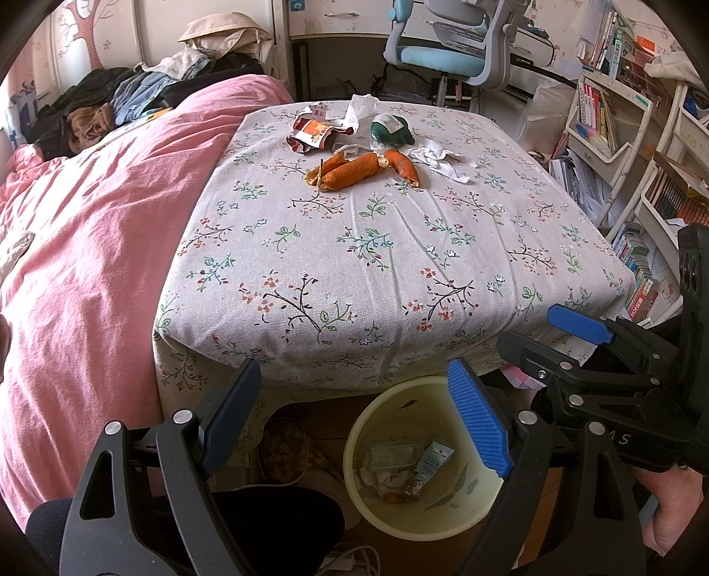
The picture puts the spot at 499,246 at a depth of 0.23 metres.
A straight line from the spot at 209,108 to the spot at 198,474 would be 0.58 metres long.
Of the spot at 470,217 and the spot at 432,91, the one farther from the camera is the spot at 432,91.
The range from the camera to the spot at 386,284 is 0.20 metres.
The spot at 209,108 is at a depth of 0.39 metres.
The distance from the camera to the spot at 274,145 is 0.34 metres.
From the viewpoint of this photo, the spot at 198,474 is 0.05 metres away.
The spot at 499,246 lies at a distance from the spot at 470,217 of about 0.04 metres.
